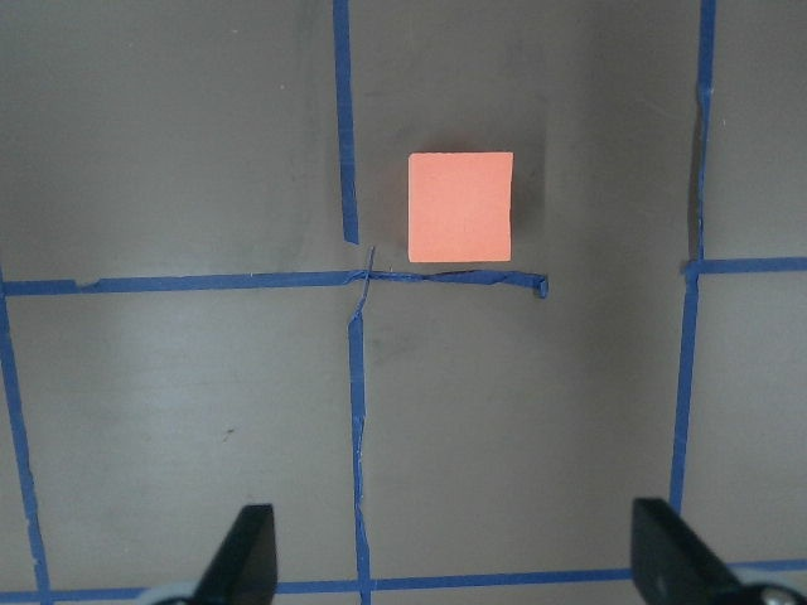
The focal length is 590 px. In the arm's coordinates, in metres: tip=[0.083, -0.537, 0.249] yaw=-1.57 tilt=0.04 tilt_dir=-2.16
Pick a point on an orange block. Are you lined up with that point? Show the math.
Orange block: pixel (458, 189)
Spot straight below the gripper: (414, 341)
Gap right in the image ≈ 0.025 m
Gap up in the image ≈ 0.100 m
Image right, in the arm's axes = (cos(yaw), sin(yaw)) = (cos(-1.57), sin(-1.57)) = (0.001, -1.000)
Image up, in the arm's axes = (-sin(yaw), cos(yaw)) = (1.000, 0.001)
Move = gap right × image right + gap up × image up = 0.025 × (0.001, -1.000) + 0.100 × (1.000, 0.001) = (0.100, -0.025) m
Goal = tip + move = (0.083, -0.537) + (0.100, -0.025) = (0.183, -0.562) m
Length of the move = √(0.100² + (-0.025)²) = 0.103 m
Lined up (within 0.02 m)? 0.103 ≥ 0.02, so no
